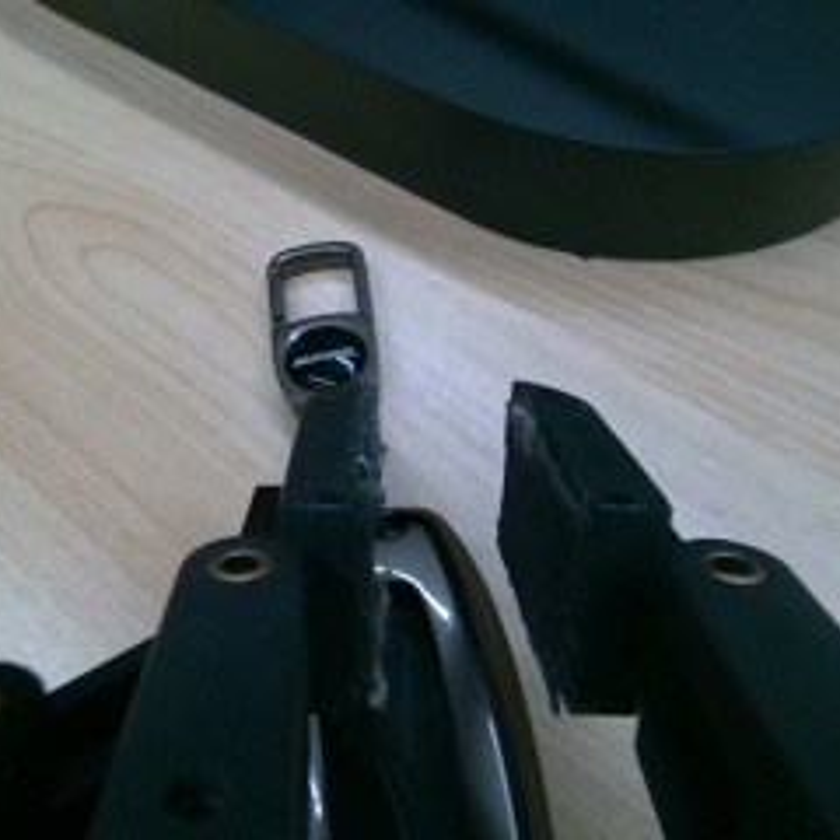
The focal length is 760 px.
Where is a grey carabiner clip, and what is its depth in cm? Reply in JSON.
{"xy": [323, 344], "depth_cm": 14.7}
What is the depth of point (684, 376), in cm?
14.9
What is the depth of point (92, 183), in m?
0.184
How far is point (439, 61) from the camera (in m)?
0.195
